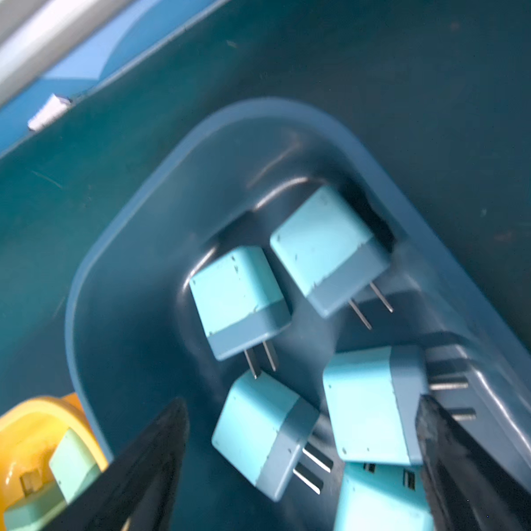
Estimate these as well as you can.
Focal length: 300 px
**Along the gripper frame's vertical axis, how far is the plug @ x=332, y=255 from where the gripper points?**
2.8cm up in the wrist view.

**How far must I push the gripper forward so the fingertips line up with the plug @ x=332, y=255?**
The plug @ x=332, y=255: 5.5cm.

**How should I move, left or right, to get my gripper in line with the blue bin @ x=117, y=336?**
For the blue bin, it's left.

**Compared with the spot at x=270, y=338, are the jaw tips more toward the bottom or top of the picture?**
The jaw tips are closer to the bottom edge than the spot at x=270, y=338.

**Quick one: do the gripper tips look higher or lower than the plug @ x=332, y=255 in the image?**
The gripper tips are lower in the image.

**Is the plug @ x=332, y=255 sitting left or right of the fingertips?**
From what I can see, right.

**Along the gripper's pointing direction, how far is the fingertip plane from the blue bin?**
Around 5.9cm to go.

